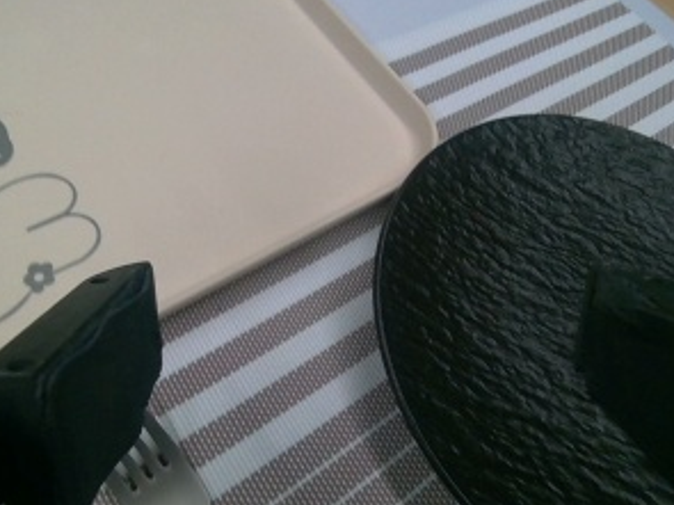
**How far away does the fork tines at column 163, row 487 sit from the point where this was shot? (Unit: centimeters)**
About 16.2 centimeters.

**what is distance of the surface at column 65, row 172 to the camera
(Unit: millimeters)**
209 millimeters or so.

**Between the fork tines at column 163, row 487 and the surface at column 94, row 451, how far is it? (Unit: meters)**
My estimate is 0.108 meters.

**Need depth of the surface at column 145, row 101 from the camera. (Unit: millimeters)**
Somewhere near 234 millimeters.

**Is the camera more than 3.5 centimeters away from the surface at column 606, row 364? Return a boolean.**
true

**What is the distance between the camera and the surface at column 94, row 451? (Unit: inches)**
I'd say 2.7 inches.

